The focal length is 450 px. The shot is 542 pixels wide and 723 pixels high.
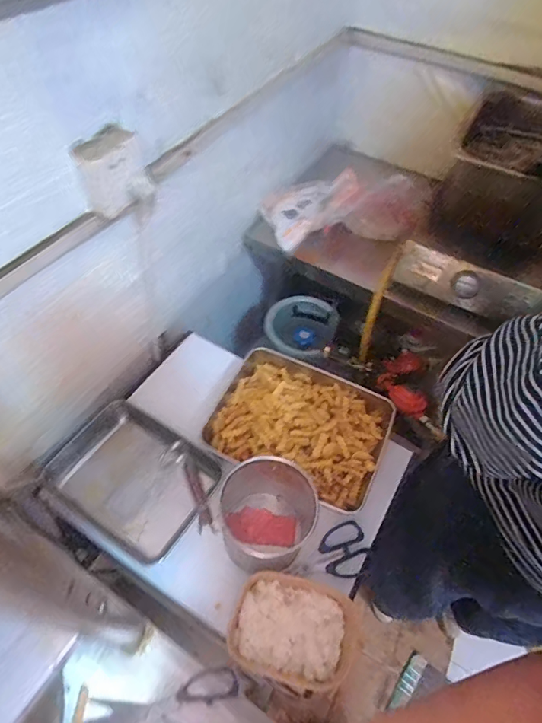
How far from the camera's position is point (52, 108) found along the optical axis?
51.6 cm

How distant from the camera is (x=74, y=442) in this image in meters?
0.749

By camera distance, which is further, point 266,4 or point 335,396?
point 266,4

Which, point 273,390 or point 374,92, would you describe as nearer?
point 273,390

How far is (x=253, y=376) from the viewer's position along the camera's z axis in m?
0.866

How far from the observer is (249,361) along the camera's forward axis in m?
0.899

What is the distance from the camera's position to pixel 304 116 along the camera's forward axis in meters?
1.344

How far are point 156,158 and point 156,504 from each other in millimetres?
555

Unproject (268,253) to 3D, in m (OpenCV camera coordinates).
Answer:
(-0.006, -0.262, 1.092)

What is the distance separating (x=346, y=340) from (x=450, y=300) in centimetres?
27.3

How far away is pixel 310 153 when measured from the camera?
1.432m

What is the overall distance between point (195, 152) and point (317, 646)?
0.803m

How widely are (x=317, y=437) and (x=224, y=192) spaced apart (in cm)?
54.2

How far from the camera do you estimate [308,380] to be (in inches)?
34.54

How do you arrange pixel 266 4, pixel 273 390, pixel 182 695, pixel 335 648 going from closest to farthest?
pixel 182 695
pixel 335 648
pixel 273 390
pixel 266 4

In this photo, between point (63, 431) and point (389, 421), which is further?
point (389, 421)

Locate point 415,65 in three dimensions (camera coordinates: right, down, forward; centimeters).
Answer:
(32.7, -67.1, 102.1)

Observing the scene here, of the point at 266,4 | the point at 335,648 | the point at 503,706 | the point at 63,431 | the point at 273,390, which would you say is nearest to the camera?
the point at 503,706

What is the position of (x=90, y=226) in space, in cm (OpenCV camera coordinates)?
(-25.5, -19.1, 63.5)

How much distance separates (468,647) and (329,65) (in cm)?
163.1

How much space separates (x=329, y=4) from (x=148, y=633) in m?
1.341

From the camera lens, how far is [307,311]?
43.59 inches

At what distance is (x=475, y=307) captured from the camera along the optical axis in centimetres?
92.0
